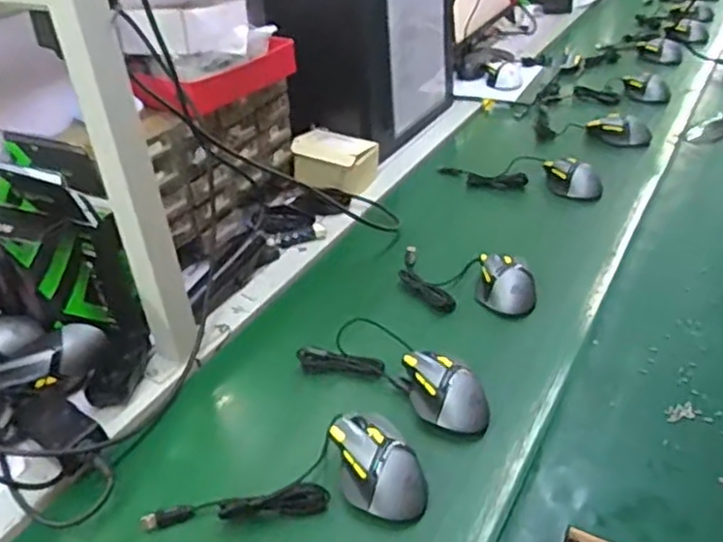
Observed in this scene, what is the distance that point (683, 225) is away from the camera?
3.646ft

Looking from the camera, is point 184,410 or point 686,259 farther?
point 686,259

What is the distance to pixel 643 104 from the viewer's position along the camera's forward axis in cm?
168.5

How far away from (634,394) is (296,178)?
678mm

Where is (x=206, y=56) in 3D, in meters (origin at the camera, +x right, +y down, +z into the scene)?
(-0.221, -0.305, 0.965)

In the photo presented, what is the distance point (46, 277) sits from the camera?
77.7 centimetres

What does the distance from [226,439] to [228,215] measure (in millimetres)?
412

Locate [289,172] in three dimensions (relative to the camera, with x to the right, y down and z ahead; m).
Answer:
(-0.129, -0.177, 1.219)

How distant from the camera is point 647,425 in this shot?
0.724m

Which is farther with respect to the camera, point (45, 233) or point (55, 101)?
point (55, 101)

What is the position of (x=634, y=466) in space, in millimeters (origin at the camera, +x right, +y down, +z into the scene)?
(272, 195, 675)

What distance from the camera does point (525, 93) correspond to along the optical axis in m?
1.682

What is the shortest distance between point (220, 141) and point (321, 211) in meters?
0.220

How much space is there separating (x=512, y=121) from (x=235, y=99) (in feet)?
2.496

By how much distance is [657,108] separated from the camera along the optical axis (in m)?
1.657

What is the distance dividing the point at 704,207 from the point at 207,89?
2.808 ft

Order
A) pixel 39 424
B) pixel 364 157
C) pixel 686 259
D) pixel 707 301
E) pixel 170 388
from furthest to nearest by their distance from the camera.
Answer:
pixel 364 157 > pixel 686 259 > pixel 707 301 > pixel 170 388 > pixel 39 424

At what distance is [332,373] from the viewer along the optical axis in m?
0.813

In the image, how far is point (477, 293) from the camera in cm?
93.6

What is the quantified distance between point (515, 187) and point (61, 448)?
2.900 feet

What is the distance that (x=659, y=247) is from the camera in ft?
3.463

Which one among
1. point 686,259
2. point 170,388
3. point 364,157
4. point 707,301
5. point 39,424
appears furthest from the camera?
point 364,157

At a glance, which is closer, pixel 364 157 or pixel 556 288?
pixel 556 288
